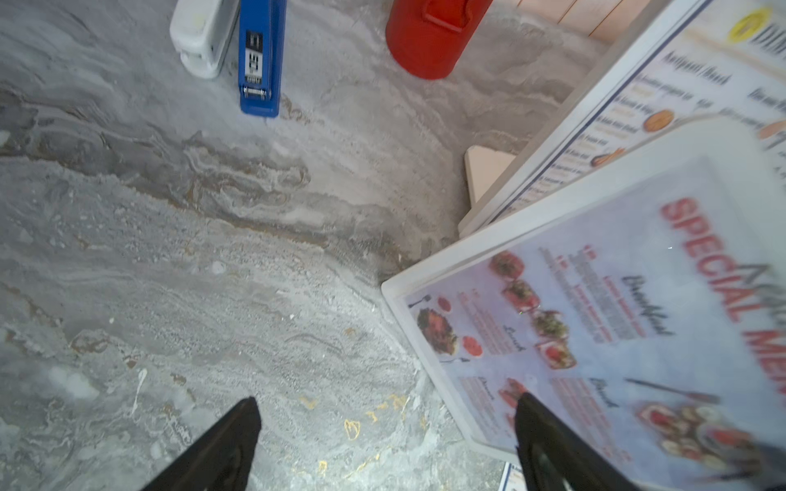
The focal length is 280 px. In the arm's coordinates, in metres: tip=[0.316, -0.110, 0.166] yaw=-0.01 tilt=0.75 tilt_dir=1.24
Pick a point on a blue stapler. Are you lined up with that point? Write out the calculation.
Blue stapler: pixel (263, 31)
Spot straight below the gripper: (336, 356)
Offset right in the image ≈ -0.075 m
Offset up in the image ≈ 0.245 m
Image right, in the arm's axes = (cos(yaw), sin(yaw)) = (cos(-0.01), sin(-0.01)) = (1.000, -0.010)
Image up, in the arm's axes = (-sin(yaw), cos(yaw)) = (0.010, 1.000)
Move = offset right * image right + offset up * image up = -0.075 * (1.000, -0.010) + 0.245 * (0.010, 1.000) = (-0.073, 0.246) m
New position = tip + move = (0.316, -0.110) + (-0.073, 0.246) = (0.243, 0.136) m
Length of the move = sqrt((-0.073)^2 + 0.246^2) = 0.257 m
Lined up (within 0.02 m)? 0.257 >= 0.02, so no
